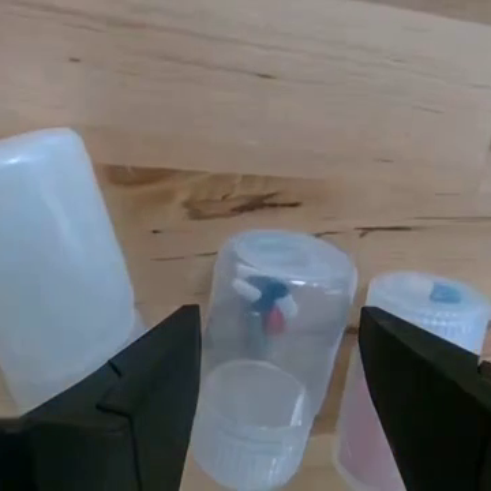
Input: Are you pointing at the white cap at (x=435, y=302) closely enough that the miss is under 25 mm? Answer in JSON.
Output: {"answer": false}
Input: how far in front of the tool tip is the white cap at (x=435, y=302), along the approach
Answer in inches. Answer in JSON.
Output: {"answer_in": 0.5}
